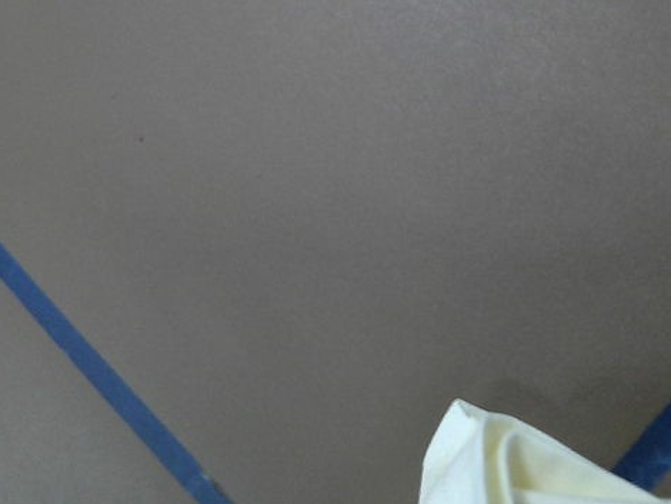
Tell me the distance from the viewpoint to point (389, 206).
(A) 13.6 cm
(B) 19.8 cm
B
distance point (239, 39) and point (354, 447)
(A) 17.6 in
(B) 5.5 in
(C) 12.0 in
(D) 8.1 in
B
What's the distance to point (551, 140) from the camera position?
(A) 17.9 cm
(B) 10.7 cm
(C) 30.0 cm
A
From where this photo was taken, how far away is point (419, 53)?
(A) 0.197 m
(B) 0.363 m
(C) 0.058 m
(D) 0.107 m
A
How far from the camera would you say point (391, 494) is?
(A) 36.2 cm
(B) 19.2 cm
B
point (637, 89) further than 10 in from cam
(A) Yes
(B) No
B
